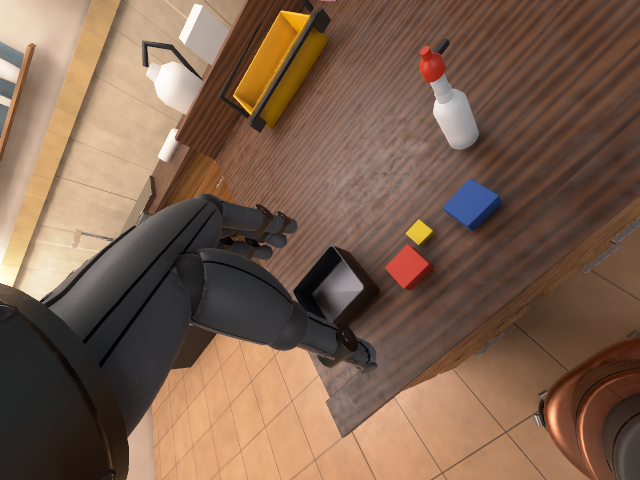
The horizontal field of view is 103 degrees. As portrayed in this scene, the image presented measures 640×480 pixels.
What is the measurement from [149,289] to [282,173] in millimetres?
1138

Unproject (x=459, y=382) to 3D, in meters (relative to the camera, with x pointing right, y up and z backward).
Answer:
(0.673, -0.688, -1.234)

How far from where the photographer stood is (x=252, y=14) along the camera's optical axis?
1326 mm

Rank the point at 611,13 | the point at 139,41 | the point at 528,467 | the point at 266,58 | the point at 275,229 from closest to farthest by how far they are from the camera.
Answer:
the point at 275,229
the point at 611,13
the point at 528,467
the point at 266,58
the point at 139,41

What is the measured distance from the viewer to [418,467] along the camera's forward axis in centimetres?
125.6

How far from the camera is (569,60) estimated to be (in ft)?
1.800

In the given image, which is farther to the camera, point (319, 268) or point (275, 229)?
point (319, 268)

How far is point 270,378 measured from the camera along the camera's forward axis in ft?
6.714

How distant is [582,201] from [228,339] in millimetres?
2719

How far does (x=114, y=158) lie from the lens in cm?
248.8

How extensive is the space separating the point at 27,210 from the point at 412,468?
3.649 metres

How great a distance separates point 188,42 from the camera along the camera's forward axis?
166.5 cm

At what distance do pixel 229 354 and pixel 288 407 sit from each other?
2.953 ft

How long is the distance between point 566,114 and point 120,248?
2.536ft

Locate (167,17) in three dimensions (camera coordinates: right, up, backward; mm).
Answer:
(-1230, 1794, -2062)

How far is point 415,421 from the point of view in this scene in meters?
1.314

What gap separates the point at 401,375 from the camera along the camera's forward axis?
1.926 ft

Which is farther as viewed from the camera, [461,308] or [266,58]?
[266,58]

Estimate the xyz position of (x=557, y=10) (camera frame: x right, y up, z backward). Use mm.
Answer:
(546, 528, -588)

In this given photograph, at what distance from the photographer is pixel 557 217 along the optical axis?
0.478 metres

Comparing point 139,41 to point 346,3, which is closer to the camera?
point 346,3

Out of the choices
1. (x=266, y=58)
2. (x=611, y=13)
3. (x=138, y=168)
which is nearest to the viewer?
(x=611, y=13)

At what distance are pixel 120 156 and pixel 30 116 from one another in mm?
608
